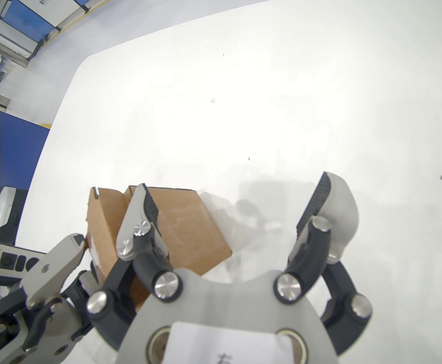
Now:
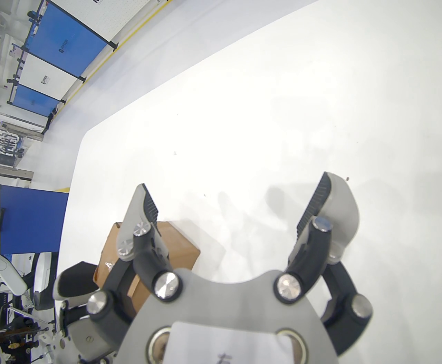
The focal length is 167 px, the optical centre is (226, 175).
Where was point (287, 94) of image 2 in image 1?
[387, 63]
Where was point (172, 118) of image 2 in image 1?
[217, 58]
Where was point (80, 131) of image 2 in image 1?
[71, 66]
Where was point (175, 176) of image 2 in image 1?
[211, 128]
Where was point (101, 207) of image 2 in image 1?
[96, 148]
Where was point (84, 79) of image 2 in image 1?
[87, 9]
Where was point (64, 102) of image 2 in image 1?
[59, 30]
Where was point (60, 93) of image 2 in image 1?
[57, 18]
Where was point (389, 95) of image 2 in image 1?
out of view
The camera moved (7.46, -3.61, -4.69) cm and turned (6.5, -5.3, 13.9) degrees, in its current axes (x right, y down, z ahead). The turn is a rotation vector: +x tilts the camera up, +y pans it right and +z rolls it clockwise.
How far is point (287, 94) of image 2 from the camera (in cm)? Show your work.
Same point in image 1: (387, 63)
Lens distortion: too large to triangulate
Depth by eye ≈ 21.1 cm
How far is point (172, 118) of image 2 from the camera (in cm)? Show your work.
Same point in image 1: (217, 58)
Lens distortion: small
Corrected for the turn = (217, 58) rotated by (-6.5, 5.3, -13.9) degrees = (209, 88)
Shift in x = 209 − 172 = 37 px
Pixels from centre = 209 − 226 = -17 px
Depth = (focal length × move right − pixels from centre × move ahead) / shift = (167 × 7.46 − (-17) × (-4.69)) / 37 = (1245.82 − 79.73) / 37 = 1166.09 / 37 = 31.5 cm
